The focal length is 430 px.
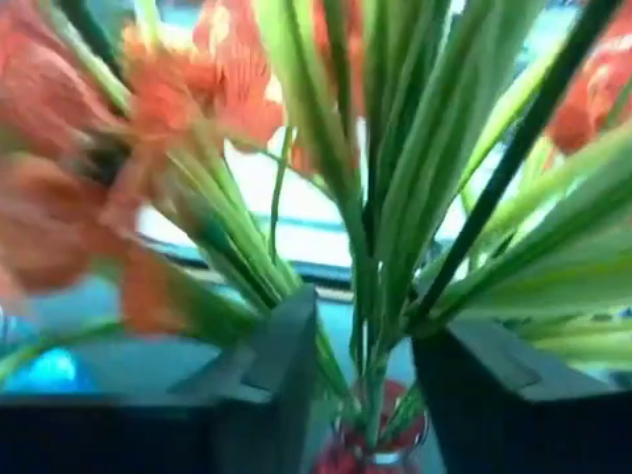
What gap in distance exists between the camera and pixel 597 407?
1.65 inches

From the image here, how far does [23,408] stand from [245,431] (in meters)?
0.02

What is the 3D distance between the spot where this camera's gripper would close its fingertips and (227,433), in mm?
73

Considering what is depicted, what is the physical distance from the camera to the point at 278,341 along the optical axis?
0.241 feet

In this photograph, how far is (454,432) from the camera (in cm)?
7.7

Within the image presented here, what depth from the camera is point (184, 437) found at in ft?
0.11

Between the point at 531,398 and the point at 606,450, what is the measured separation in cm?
1.4

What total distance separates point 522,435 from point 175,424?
45 millimetres

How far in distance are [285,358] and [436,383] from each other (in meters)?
0.04

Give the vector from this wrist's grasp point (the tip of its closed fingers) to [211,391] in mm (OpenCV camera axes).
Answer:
(-29, 3, -51)

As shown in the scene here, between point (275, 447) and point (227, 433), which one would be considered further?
point (275, 447)

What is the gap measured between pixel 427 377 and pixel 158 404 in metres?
0.07

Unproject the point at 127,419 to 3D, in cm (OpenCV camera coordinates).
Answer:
(-1.5, 1.4, 3.5)

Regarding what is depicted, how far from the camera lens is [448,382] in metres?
0.08

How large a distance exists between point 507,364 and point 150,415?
0.172ft

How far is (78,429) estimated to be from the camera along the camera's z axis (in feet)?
0.11

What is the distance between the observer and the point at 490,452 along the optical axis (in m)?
0.06

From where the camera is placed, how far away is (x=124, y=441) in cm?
3.5

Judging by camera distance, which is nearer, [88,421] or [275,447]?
[88,421]

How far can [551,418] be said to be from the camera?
0.161 feet

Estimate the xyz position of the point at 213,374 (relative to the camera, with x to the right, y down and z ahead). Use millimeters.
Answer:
(-15, 20, 63)

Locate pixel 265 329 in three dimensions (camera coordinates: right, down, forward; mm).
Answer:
(-9, 17, 78)
